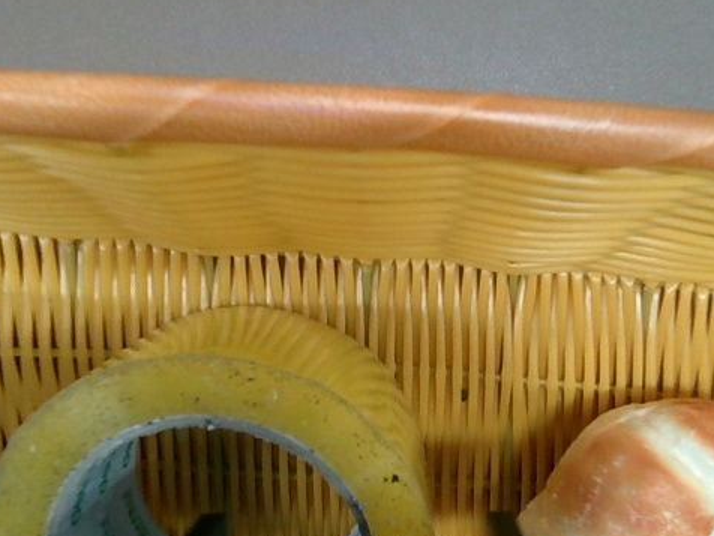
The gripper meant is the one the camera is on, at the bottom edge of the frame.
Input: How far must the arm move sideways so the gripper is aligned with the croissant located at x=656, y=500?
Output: 7.8 cm right
